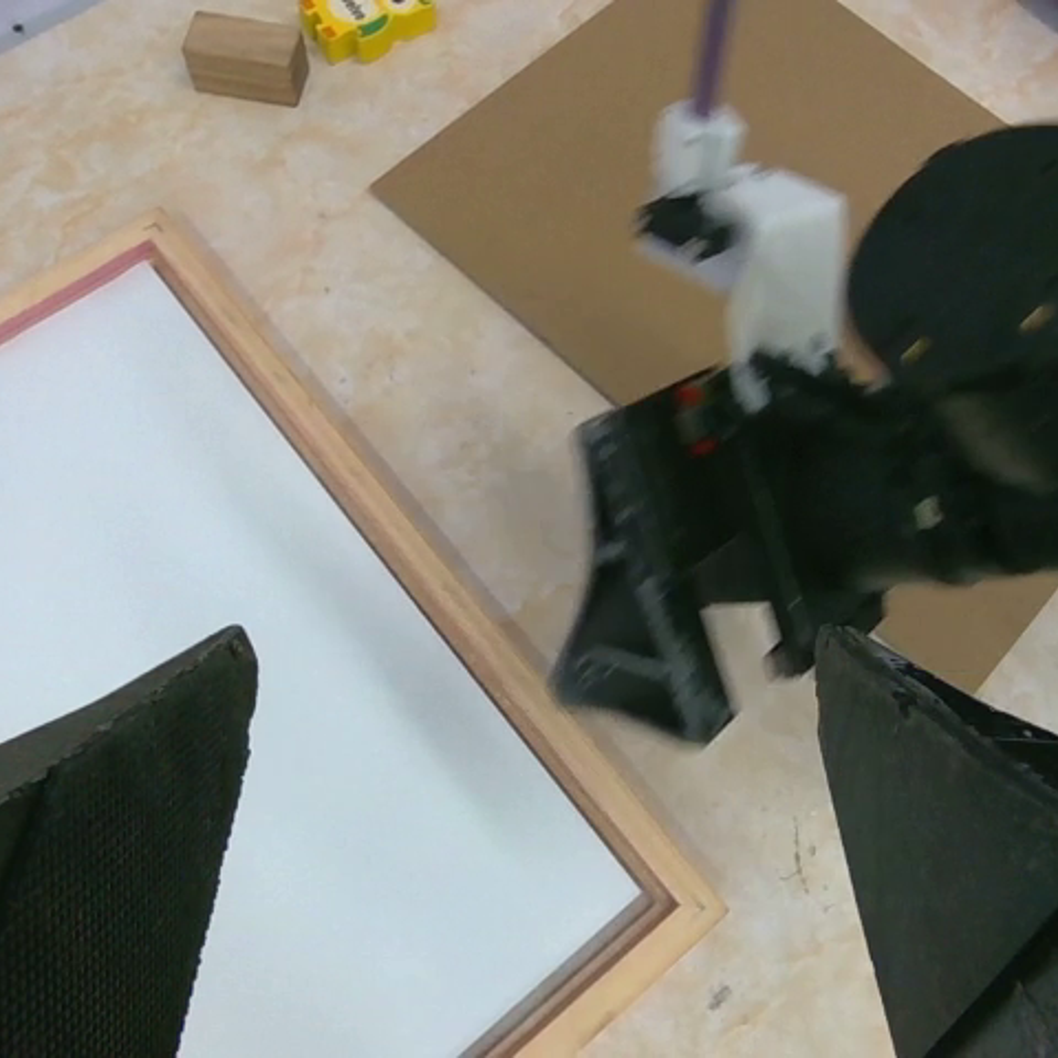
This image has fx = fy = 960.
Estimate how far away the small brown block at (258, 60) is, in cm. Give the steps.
Physical span: about 6.6 cm
Edge pixels: (183, 48), (307, 68)
Apparent span = sqrt((307 - 183)^2 + (68 - 48)^2) = 126 px
Distance from the camera = focal length * physical span / apparent span = 960 * 6.6 / 126 = 50.3 cm
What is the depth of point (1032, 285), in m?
0.171
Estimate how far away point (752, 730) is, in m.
0.436
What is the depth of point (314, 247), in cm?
50.9
